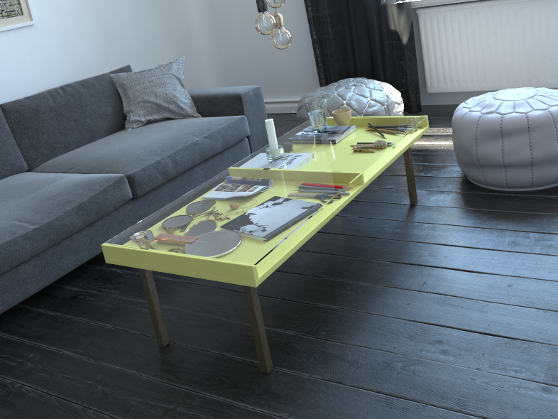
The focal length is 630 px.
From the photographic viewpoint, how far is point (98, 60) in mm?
4117

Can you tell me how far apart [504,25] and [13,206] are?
10.00 ft

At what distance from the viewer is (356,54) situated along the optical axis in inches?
169

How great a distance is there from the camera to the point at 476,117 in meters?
2.81

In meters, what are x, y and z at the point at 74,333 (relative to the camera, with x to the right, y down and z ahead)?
(-0.75, 0.45, 2.37)

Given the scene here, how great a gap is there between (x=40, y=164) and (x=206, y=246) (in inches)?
310

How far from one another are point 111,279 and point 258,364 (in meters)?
1.01

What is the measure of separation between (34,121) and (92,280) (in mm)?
1065

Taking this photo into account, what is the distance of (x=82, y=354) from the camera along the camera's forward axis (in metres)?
2.23

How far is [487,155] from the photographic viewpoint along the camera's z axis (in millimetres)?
2777

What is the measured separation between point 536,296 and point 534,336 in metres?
0.22

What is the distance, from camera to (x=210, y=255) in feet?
36.3

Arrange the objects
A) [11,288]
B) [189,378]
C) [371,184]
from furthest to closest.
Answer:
[371,184], [11,288], [189,378]

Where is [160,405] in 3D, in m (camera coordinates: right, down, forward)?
(-0.34, 0.56, 1.91)

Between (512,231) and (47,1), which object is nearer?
(512,231)

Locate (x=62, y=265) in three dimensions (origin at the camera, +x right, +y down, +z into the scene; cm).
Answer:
(-90, 23, 264)

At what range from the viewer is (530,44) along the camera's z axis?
3.83 metres

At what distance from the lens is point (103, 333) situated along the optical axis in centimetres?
234

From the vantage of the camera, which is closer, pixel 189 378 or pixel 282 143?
pixel 189 378

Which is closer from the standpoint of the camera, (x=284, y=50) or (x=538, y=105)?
(x=538, y=105)

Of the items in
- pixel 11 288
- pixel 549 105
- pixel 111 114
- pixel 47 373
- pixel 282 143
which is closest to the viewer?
pixel 47 373

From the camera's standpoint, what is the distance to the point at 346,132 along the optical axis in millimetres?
10837

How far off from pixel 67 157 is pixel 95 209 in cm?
74
